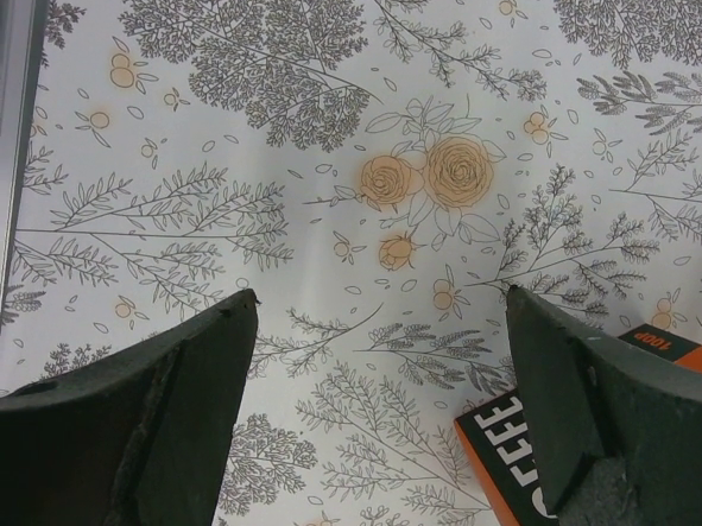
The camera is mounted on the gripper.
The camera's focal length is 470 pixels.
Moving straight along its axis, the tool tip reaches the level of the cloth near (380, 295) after 6.3 centimetres.
